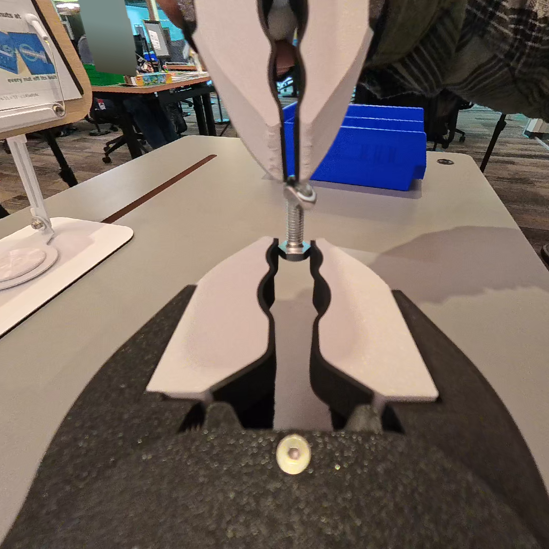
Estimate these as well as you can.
[request] Does pixel x=210, y=111 appear deeper in the image than pixel x=63, y=183? Answer yes or no.
[reply] Yes.
[request] What depth does the camera see pixel x=434, y=274 at?
[reply] About 30.7 cm.
[request] What is the true 3D distance from pixel x=160, y=345 to pixel x=366, y=175?
[reply] About 49.0 cm.
[request] What's farther from the viewpoint: pixel x=146, y=47 or pixel x=342, y=56?
[reply] Pixel x=146, y=47.
[request] closest to cam between pixel x=160, y=345 and pixel x=366, y=175?
[reply] Pixel x=160, y=345.
